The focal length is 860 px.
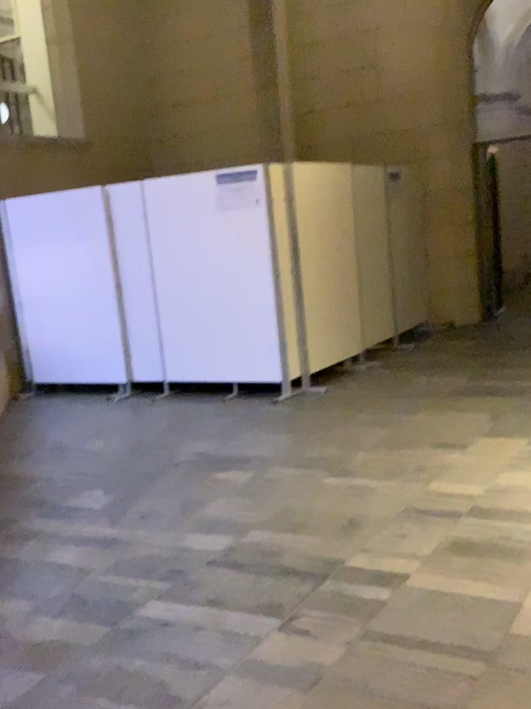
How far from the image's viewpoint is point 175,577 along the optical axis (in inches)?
145

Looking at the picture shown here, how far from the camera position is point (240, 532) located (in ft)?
13.7

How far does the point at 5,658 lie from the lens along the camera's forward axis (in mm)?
3054

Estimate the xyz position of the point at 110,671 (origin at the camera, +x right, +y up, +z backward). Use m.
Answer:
(-0.53, -1.08, -2.90)

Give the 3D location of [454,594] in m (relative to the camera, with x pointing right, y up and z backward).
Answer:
(0.72, -0.92, -3.29)

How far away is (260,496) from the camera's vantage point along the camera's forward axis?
467cm

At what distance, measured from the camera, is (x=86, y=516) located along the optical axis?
182 inches

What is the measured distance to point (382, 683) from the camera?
270 centimetres

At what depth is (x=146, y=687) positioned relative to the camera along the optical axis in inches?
109

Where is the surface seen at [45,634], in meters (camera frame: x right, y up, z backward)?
(-0.83, -1.06, -3.23)

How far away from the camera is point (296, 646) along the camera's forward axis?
2976mm

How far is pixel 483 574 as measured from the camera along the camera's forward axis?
11.3 ft
